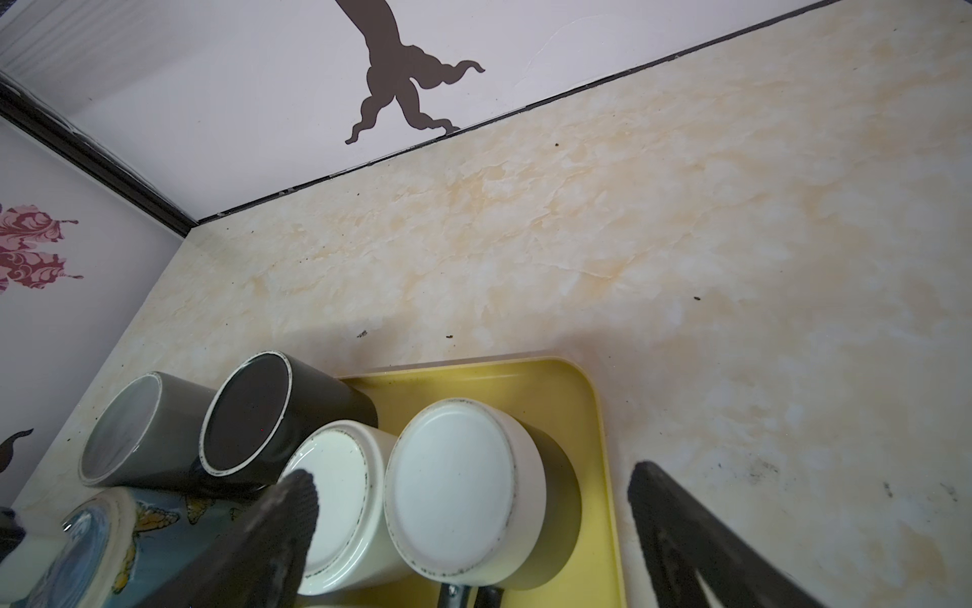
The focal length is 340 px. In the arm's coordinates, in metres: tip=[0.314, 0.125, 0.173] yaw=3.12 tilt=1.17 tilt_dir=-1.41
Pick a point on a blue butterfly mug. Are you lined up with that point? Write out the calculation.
Blue butterfly mug: pixel (89, 546)
Where the gripper would land if lowered vertically: (529, 511)
Gap right in the image: about -0.263 m
Gap up in the image: about -0.007 m
Image right, in the arm's axes = (cos(yaw), sin(yaw)) = (cos(3.12), sin(3.12)) = (-1.000, 0.022)
Image up, in the arm's axes = (-sin(yaw), cos(yaw)) = (-0.022, -1.000)
Move = gap right * image right + gap up * image up = -0.263 * (-1.000, 0.022) + (-0.007) * (-0.022, -1.000) = (0.263, 0.001) m
Goal = tip + move = (0.314, 0.125) + (0.263, 0.001) = (0.577, 0.126) m
Length of the move = sqrt(0.263^2 + 0.001^2) = 0.263 m
Lined up (within 0.02 m)? 0.263 >= 0.02, so no
